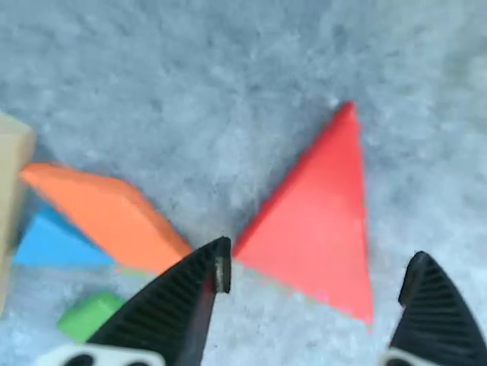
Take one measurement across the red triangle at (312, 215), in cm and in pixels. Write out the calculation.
True size ≈ 3.8 cm
Edges: (253, 220), (365, 212)
Size in pixels = √((365 − 253)² + (220 − 212)²) = 112 px
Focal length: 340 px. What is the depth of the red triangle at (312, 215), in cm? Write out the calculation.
Depth = focal length × true size ÷ size in pixels = 340 × 3.8 ÷ 112 = 11.5 cm
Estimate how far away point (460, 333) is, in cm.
8.0
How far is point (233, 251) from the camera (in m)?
0.131
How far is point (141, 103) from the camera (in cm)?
10.5
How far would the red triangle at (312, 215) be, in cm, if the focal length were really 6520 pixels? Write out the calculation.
Depth = focal length × true size ÷ size in pixels = 6520 × 3.8 ÷ 112 = 221.2 cm
